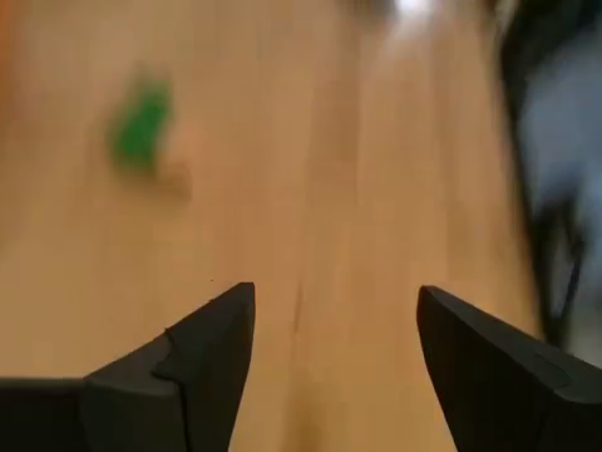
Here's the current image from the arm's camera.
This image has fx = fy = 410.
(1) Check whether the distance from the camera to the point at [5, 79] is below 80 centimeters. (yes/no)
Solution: yes
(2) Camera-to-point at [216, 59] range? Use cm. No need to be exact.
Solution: 42 centimeters
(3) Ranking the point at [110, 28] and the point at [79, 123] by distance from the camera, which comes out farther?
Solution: the point at [110, 28]
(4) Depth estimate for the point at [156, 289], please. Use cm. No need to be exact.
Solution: 29 centimeters
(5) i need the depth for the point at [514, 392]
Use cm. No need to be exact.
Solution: 6 centimeters
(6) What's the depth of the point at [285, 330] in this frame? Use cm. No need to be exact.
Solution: 31 centimeters
